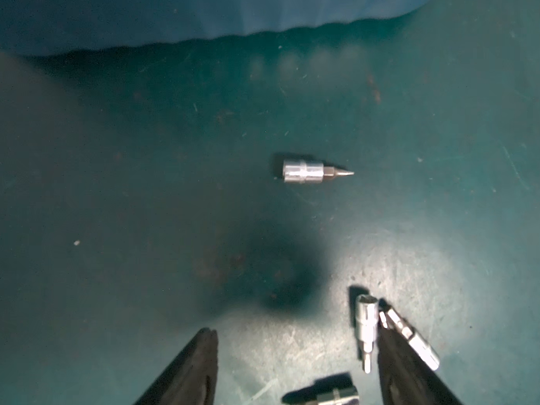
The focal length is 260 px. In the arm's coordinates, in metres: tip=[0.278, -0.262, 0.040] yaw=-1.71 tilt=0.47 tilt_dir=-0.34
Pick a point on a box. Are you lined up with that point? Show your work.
Box: at (212, 4)
Going straight down, the gripper lands at: (293, 310)
Error right in the picture ≈ -0.028 m
Error up in the picture ≈ 0.110 m
Picture right, in the arm's axes = (cos(yaw), sin(yaw)) = (cos(-1.71), sin(-1.71)) = (-0.139, -0.990)
Picture up, in the arm's axes = (-sin(yaw), cos(yaw)) = (0.990, -0.139)
Move = error right · picture right + error up · picture up = -0.028 · (-0.139, -0.990) + 0.110 · (0.990, -0.139) = (0.113, 0.012) m
New position = tip + move = (0.278, -0.262) + (0.113, 0.012) = (0.391, -0.250) m
Distance to move = √(0.113² + 0.012²) = 0.114 m
Lined up (within 0.02 m)? 0.114 ≥ 0.02, so no
